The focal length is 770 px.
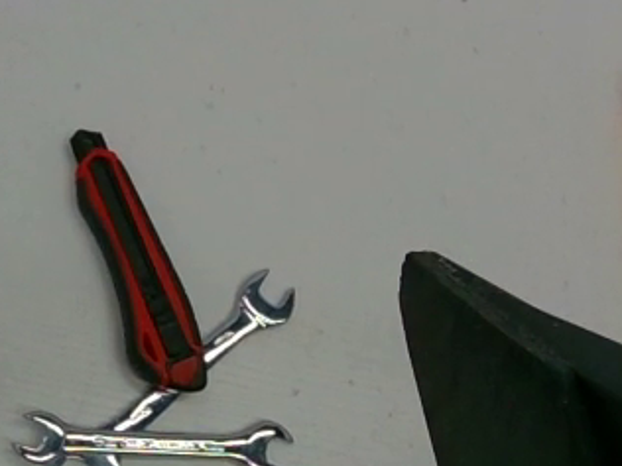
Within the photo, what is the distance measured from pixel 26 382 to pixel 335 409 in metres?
0.17

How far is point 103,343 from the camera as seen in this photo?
40.4 cm

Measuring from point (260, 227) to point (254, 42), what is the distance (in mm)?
133

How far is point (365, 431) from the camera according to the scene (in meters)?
0.45

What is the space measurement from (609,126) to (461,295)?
1.823ft

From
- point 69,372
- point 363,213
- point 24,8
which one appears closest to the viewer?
point 69,372

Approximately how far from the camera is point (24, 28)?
1.452 feet

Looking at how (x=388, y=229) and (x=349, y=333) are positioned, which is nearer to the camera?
(x=349, y=333)

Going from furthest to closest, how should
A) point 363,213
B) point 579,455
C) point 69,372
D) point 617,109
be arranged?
point 617,109 → point 363,213 → point 69,372 → point 579,455

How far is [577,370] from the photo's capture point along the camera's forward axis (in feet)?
0.30

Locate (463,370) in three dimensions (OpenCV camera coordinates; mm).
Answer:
(23, 21, 122)

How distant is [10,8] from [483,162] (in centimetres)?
33.6

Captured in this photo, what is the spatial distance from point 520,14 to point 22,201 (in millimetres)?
427

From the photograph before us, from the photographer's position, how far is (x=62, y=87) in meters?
0.44

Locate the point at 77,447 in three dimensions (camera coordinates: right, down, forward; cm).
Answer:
(-11.7, 10.7, 37.9)

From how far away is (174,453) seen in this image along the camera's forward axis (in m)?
0.40

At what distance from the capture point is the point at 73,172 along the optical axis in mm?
427

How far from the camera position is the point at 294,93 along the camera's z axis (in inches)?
20.17

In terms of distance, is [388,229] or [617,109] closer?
[388,229]

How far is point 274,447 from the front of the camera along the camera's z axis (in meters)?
0.43

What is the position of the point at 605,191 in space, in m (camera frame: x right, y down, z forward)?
(0.215, -0.032, 0.602)

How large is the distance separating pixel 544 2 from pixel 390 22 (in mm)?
157

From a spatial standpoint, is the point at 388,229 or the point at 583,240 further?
the point at 583,240
